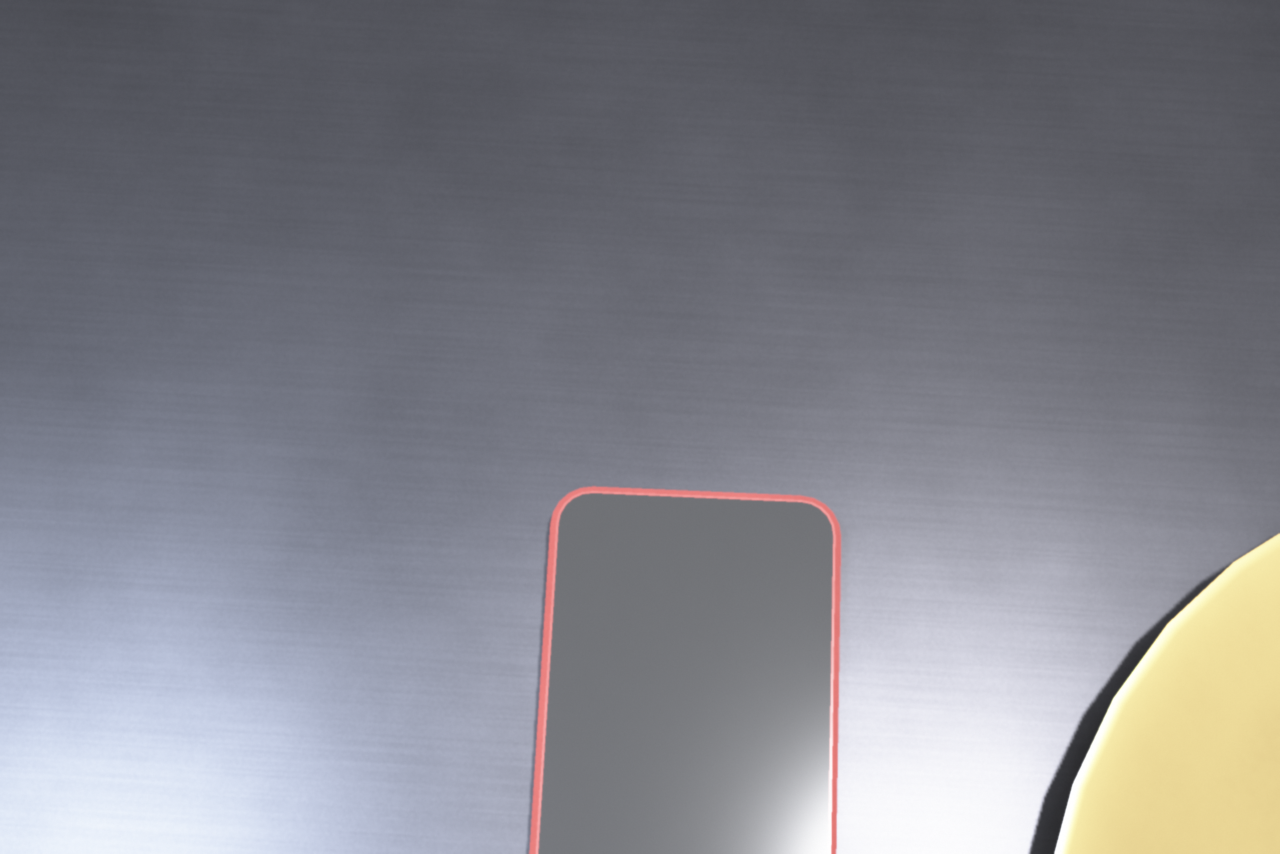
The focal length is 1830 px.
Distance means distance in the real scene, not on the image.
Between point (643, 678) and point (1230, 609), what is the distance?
0.441 ft

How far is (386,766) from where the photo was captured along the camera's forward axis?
42.3cm

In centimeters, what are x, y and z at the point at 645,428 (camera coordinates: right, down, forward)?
(0.1, 0.0, 44.7)

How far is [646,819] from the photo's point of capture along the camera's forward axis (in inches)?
16.19

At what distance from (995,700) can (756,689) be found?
0.06 m

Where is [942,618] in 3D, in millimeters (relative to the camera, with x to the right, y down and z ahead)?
(72, 45, 433)

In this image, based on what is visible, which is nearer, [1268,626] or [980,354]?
[1268,626]

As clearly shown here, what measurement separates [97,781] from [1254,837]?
264 millimetres

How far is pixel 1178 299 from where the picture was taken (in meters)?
0.46

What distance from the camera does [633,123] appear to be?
472 mm

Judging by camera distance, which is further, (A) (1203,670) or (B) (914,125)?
(B) (914,125)

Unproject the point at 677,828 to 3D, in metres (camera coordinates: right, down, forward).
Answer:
(0.008, 0.090, 0.411)

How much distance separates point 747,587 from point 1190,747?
0.346 ft

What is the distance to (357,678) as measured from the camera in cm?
42.9

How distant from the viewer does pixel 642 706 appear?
41.9 cm

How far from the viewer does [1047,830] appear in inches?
16.46

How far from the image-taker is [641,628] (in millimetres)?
424

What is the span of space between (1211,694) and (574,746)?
144mm

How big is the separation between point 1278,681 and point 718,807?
0.429ft

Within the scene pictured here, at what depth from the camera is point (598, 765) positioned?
1.361ft
